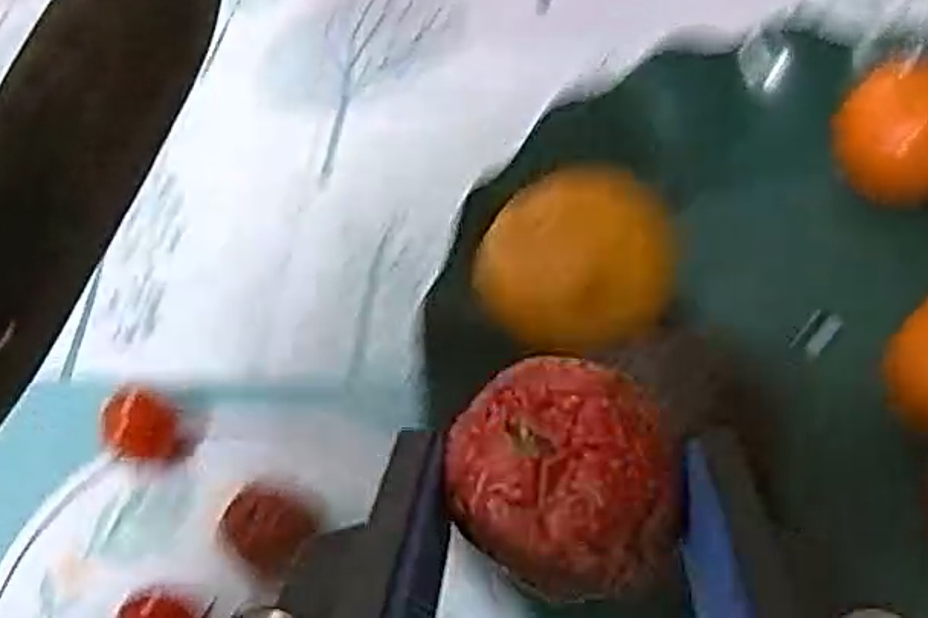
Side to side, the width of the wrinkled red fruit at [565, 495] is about 2.9cm.
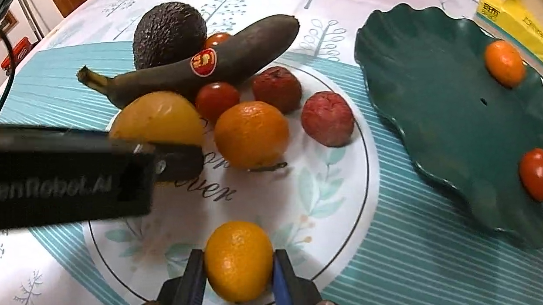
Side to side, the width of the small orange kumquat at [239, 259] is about 2.9cm.
